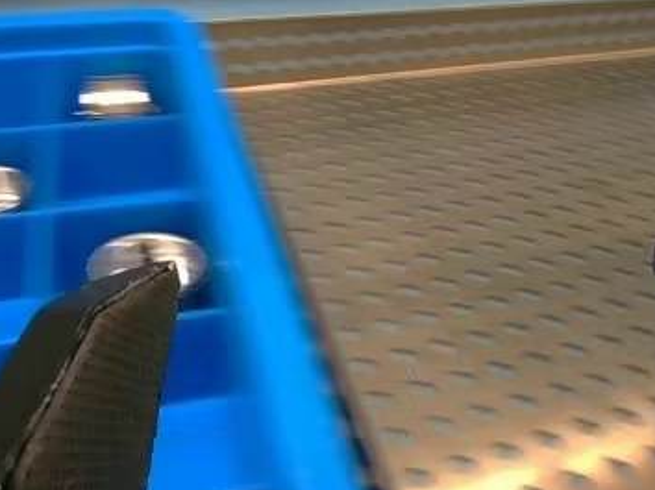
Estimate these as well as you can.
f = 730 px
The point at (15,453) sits 6.4cm from the camera.
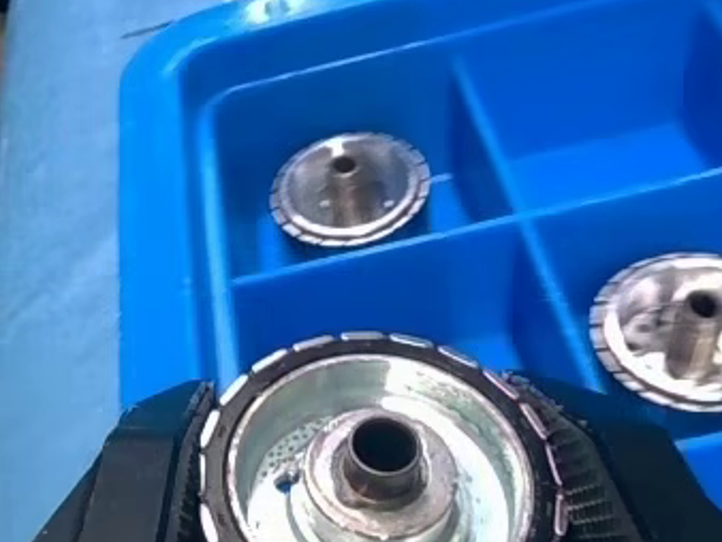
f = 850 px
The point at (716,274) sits 16.1cm from the camera.
